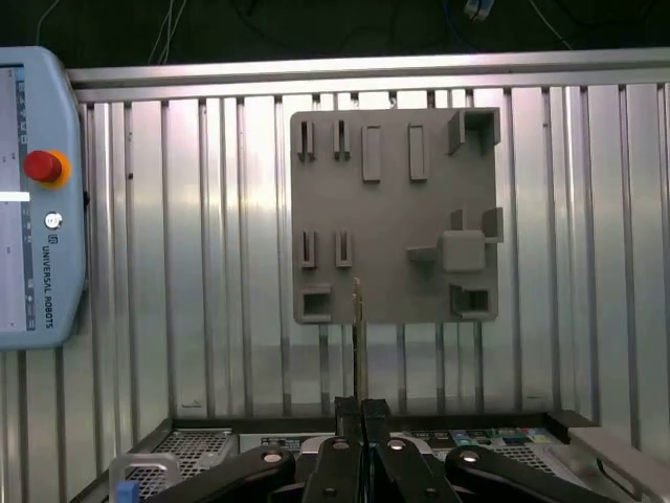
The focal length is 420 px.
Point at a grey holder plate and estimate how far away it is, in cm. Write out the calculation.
Location: (396, 212)
Edges: (395, 110), (399, 322)
Size in the image = √((399 − 395)² + (322 − 110)²) = 212 px
Real size ≈ 21.6 cm
Distance = focal length × real size ÷ size in the image = 420 × 21.6 ÷ 212 = 42.8 cm
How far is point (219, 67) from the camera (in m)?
0.431
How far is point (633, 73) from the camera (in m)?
0.426
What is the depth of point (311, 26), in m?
1.266
